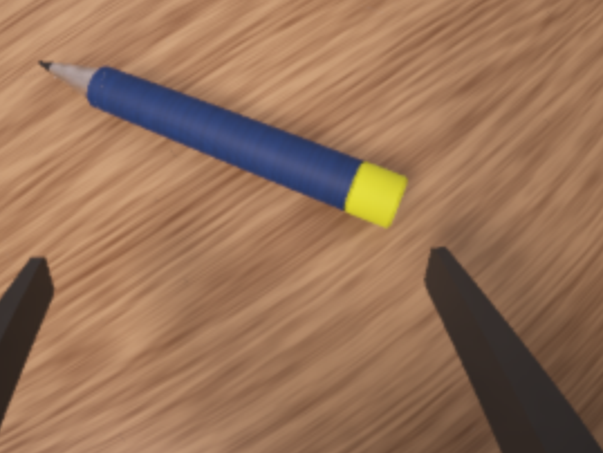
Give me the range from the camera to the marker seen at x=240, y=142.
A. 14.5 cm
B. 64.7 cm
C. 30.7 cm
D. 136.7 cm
A
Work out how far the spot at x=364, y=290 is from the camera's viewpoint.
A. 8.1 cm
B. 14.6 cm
B
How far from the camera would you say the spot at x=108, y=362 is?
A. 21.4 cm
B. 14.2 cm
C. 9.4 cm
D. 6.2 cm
B
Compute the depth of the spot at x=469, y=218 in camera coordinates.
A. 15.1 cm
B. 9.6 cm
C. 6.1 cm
A
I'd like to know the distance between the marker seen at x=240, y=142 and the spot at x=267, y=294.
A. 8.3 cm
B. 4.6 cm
B
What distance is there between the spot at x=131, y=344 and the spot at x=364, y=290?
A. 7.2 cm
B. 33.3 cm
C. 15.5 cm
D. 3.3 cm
A
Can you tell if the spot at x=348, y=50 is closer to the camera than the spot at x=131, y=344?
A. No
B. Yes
A
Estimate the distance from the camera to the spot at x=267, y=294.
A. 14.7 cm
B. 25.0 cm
A
